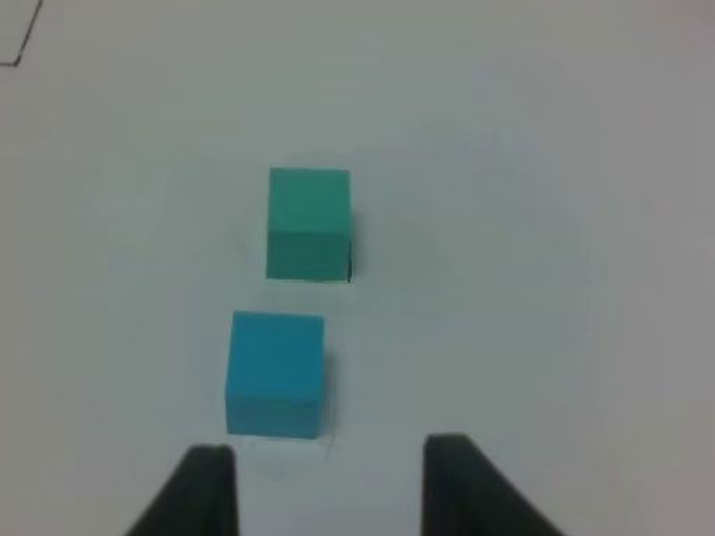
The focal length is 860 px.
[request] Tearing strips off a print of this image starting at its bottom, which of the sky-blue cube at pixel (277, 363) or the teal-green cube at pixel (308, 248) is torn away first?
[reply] the sky-blue cube
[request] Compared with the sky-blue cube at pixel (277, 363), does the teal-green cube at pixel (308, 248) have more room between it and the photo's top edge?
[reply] no
